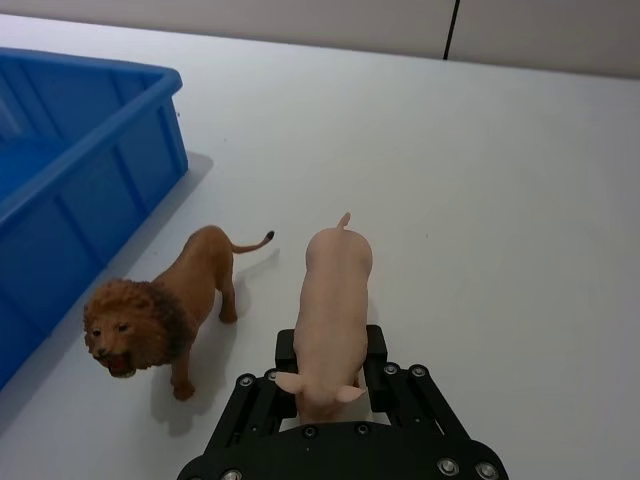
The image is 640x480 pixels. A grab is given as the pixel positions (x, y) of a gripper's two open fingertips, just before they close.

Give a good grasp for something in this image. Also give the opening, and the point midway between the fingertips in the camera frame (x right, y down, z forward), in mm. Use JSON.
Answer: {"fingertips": [[134, 275], [240, 316]], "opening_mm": 54, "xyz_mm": [-57, 23, 167]}

